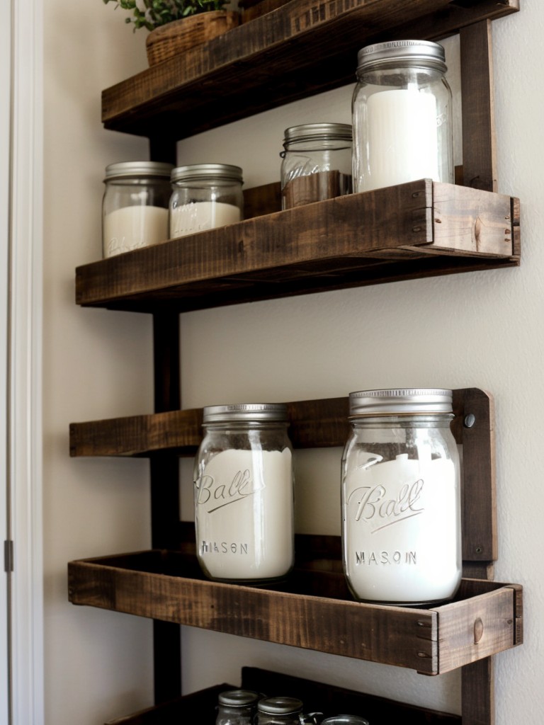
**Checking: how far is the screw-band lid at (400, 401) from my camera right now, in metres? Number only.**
1.08

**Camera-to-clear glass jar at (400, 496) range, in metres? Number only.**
1.07

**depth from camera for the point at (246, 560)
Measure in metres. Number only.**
1.20

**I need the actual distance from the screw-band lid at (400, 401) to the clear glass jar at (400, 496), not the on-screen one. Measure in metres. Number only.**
0.08

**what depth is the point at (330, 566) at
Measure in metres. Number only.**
1.27

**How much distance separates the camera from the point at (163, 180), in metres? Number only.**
1.41

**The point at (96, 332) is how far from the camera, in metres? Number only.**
1.46

